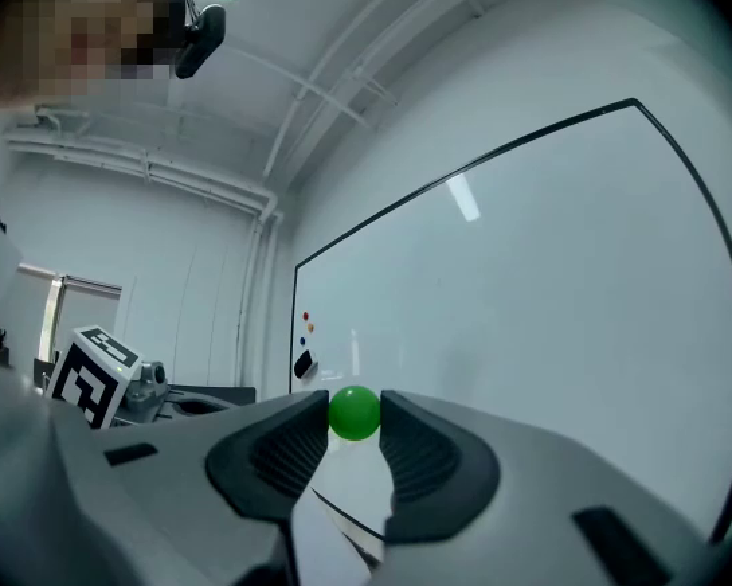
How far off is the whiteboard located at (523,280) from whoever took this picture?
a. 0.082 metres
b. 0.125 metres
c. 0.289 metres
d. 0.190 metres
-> c
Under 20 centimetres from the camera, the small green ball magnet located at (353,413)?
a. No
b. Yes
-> b
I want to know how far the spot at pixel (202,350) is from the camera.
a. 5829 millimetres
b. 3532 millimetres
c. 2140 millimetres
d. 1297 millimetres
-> d
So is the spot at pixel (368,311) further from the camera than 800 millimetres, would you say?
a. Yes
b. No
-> b
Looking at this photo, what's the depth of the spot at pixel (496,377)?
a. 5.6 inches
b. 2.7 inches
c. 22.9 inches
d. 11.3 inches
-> d
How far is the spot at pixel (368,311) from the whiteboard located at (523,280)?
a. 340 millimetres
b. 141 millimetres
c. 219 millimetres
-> a
